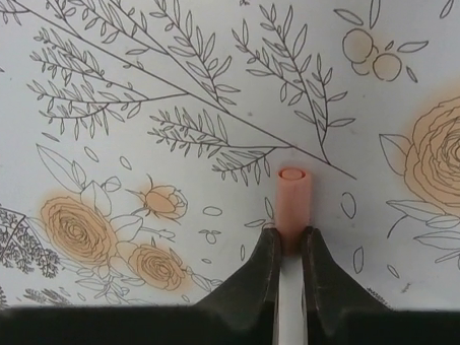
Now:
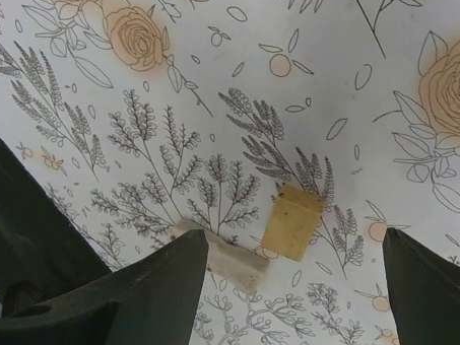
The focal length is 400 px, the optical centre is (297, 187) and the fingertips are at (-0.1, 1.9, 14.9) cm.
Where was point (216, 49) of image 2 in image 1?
[216, 245]
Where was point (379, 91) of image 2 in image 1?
[373, 209]
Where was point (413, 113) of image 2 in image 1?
[420, 211]
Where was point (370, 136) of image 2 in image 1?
[394, 251]
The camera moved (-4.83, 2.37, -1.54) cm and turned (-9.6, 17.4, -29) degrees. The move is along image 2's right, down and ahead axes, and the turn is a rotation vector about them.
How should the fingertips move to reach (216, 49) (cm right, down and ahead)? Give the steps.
In image 1: (216, 245)
Lens distortion: small
With the camera's turn undone = (216, 245) rotated by (9.6, -17.4, 29) degrees = (79, 98)
Shift in x = 79 - 216 = -137 px
Pixels from centre = 79 - 297 = -218 px
Depth = (focal length * move right - pixels from centre * move ahead) / shift = (400 * (-4.83) - (-218) * (-1.54)) / (-137) = (-1932 - 335.72) / (-137) = -2267.72 / (-137) = 16.6 cm
Right of the camera = (x - centre x) * depth / focal length = (216 - 297) * 16.6 / 400 = -3.4 cm
Down from the camera = (y - centre y) * depth / focal length = (49 - 187) * 16.6 / 400 = -5.7 cm
From the fingertips = (right, down, depth) - fingertips = (-3.4, -5.7, 16.6) - (-0.1, 1.9, 14.9) = (-3.3, -7.6, 1.7) cm
Would the fingertips close on that exact spot? no
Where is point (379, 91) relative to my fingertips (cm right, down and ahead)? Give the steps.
In image 1: (373, 209)
Lens distortion: small
With the camera's turn undone = (373, 209) rotated by (9.6, -17.4, 29) degrees = (252, 148)
Shift in x = 252 - 379 = -127 px
Pixels from centre = 252 - 297 = -45 px
Depth = (focal length * move right - pixels from centre * move ahead) / shift = (400 * (-4.83) - (-45) * (-1.54)) / (-127) = (-1932 - 69.3) / (-127) = -2001.3 / (-127) = 15.8 cm
Right of the camera = (x - centre x) * depth / focal length = (379 - 297) * 15.8 / 400 = 3.2 cm
Down from the camera = (y - centre y) * depth / focal length = (91 - 187) * 15.8 / 400 = -3.8 cm
From the fingertips = (right, down, depth) - fingertips = (3.2, -3.8, 15.8) - (-0.1, 1.9, 14.9) = (3.3, -5.7, 0.9) cm
Would the fingertips close on that exact spot? no
